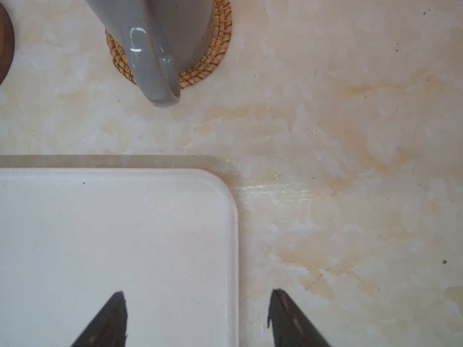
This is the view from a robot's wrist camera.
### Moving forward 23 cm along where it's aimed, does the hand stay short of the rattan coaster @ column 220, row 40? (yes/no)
No

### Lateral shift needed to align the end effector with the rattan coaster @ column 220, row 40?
22 mm right

